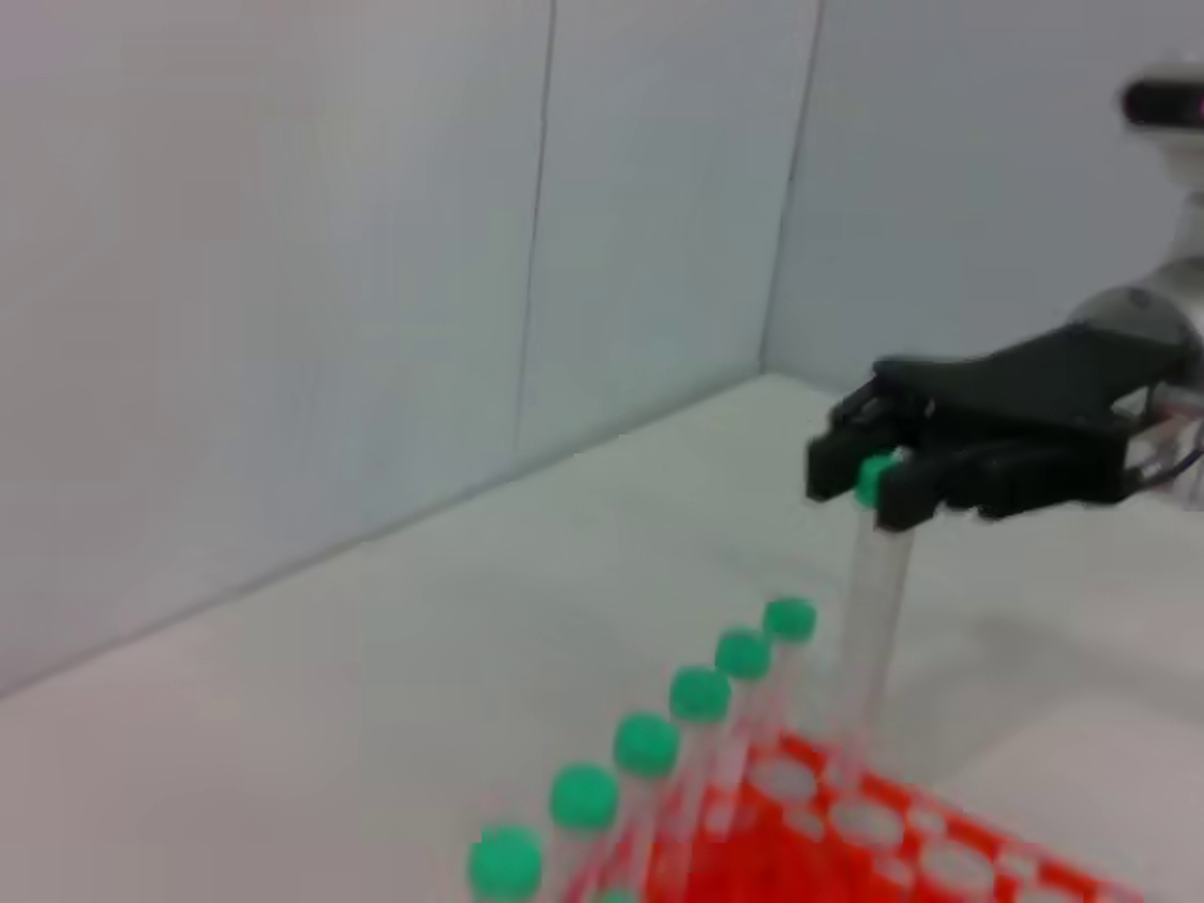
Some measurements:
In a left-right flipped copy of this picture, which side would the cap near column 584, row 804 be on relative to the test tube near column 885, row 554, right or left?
Right

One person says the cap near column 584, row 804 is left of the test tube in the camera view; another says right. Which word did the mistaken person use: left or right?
Right

